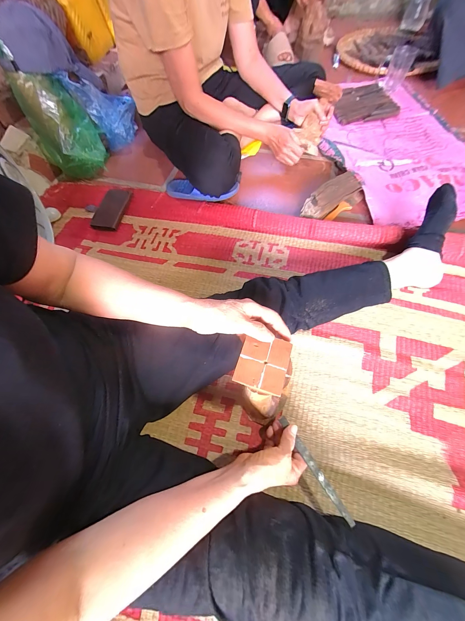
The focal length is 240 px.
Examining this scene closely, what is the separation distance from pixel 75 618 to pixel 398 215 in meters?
0.895

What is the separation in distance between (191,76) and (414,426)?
3.118 ft

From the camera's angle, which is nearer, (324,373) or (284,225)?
(324,373)

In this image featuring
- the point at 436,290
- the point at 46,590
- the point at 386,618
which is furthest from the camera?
the point at 436,290

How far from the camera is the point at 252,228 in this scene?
66.0 centimetres

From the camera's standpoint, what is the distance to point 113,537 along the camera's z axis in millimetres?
259

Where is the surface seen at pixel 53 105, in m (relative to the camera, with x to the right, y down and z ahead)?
(-0.461, -0.526, 0.622)

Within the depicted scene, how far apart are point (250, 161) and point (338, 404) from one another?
0.771 m

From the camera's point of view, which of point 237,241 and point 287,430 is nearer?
point 287,430

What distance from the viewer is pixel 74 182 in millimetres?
791

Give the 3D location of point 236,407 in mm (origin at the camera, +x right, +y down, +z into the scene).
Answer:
(7, 189, 472)

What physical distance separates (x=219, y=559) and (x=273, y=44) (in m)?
1.712

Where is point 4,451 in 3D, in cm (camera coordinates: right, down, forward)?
(-16.5, 10.1, 17.5)

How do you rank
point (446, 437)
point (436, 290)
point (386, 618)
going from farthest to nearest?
point (436, 290) → point (446, 437) → point (386, 618)

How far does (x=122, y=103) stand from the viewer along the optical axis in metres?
0.779

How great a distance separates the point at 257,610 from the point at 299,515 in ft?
0.342

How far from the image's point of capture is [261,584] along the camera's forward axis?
10.69 inches

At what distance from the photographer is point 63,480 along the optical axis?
23.5 cm

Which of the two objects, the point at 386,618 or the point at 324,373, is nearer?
the point at 386,618

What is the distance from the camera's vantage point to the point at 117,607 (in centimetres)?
23.8

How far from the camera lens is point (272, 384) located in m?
0.326

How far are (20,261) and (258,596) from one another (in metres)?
0.429

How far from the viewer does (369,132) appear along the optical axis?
822 millimetres
